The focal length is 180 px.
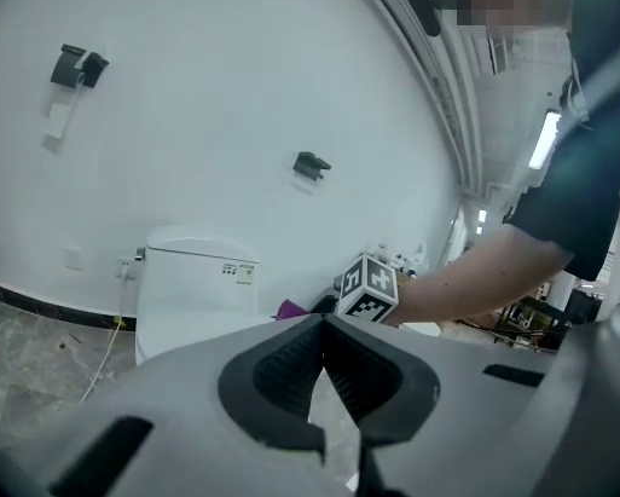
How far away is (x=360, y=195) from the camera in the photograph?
1.307 m

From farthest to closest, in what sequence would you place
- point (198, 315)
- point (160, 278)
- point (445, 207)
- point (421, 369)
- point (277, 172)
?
point (445, 207) → point (277, 172) → point (198, 315) → point (160, 278) → point (421, 369)

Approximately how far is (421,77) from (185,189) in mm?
2313

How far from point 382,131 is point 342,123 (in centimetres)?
45.0

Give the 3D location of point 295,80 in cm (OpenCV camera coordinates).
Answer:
(-8.7, -84.4, 70.0)

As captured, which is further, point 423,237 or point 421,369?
point 423,237

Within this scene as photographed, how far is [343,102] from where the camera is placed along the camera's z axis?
2.968ft

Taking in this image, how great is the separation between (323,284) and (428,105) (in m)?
2.261

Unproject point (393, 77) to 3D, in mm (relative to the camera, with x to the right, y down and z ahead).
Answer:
(681, -1397, 1038)

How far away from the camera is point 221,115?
0.614m

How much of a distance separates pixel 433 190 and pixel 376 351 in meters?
2.879

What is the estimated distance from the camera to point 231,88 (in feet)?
1.901

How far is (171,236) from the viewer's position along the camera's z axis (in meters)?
0.480

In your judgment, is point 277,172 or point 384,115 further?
point 384,115

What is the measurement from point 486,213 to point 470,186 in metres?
1.624

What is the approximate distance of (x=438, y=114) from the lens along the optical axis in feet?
5.229

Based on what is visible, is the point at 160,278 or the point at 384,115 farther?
the point at 384,115

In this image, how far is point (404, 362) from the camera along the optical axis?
6.1cm

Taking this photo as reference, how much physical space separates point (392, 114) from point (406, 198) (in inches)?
35.44

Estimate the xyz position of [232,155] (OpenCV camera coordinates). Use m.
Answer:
(-0.348, -0.403, 0.713)

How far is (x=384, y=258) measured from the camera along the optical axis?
59.02 inches

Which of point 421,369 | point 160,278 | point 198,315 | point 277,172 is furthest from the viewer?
point 277,172

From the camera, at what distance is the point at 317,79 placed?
2.475 ft
